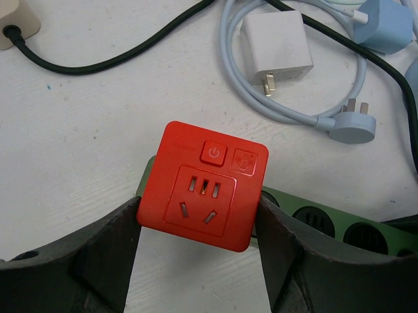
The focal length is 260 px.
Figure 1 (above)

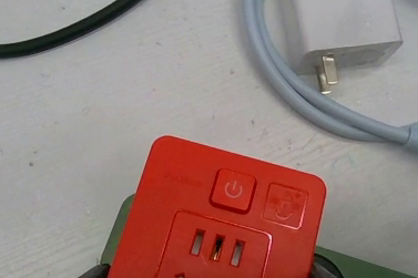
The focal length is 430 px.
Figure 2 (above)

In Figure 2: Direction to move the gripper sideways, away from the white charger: left.
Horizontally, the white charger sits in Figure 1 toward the right.
